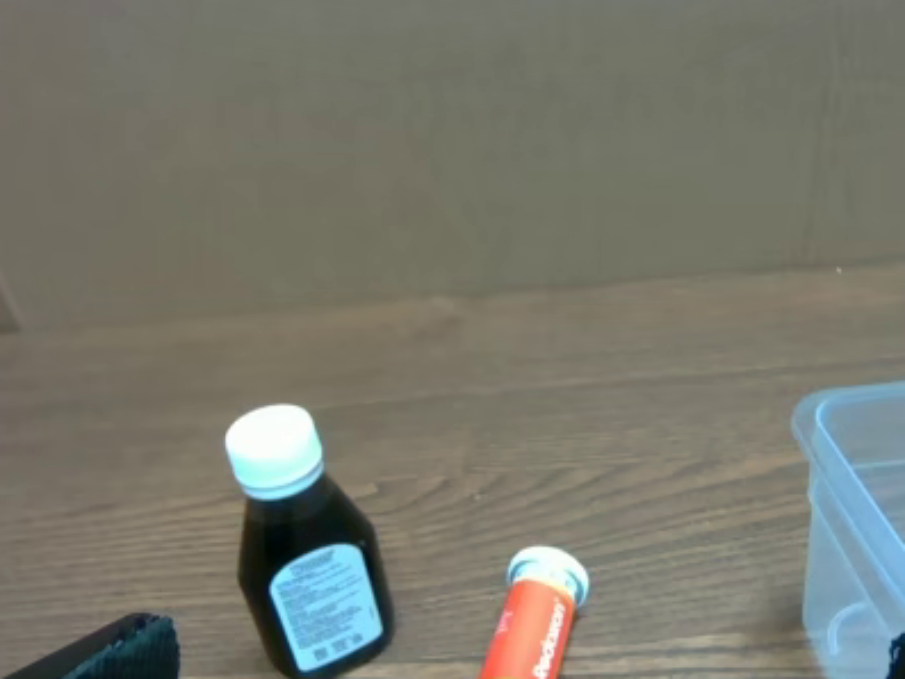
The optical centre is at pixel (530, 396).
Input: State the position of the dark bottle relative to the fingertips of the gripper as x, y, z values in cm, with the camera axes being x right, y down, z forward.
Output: (-7.8, 2.7, 17.1)
